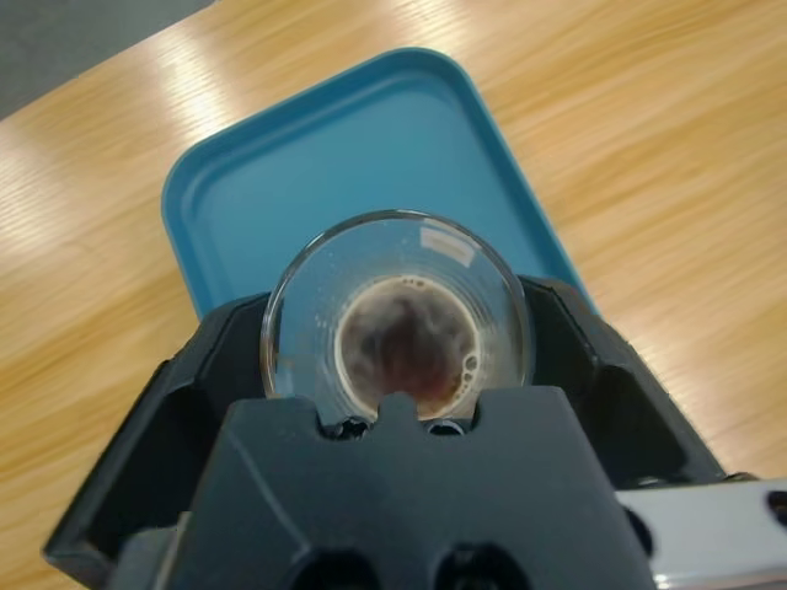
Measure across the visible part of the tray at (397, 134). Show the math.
Real size ≈ 18.6 cm
Opposite edges: (164, 188), (520, 173)
Apparent size = √((520 - 164)² + (188 - 173)²) = 356 px
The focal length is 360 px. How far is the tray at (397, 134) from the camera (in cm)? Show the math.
Depth = focal length × real size / apparent size = 360 × 18.6 / 356 = 18.8 cm
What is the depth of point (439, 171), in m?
0.19
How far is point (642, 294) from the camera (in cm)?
17.3
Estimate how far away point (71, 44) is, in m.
1.12
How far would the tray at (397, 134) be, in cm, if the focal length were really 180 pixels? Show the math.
Depth = focal length × real size / apparent size = 180 × 18.6 / 356 = 9.4 cm
